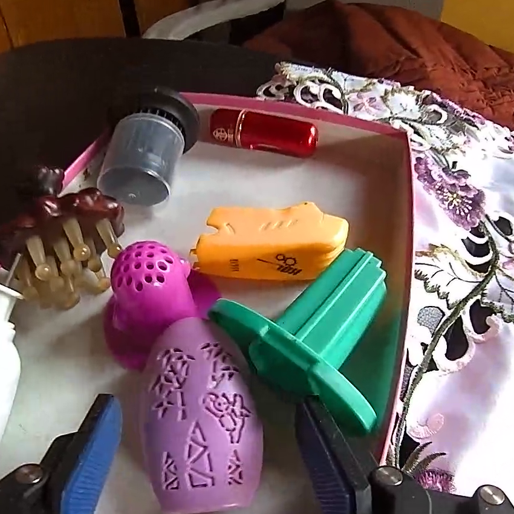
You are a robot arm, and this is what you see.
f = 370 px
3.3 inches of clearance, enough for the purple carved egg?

yes

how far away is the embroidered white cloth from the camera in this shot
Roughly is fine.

approx. 6 inches

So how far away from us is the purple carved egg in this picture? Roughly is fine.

approx. 5 inches

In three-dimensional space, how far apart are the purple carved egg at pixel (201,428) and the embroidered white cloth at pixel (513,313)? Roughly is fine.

approx. 7 inches

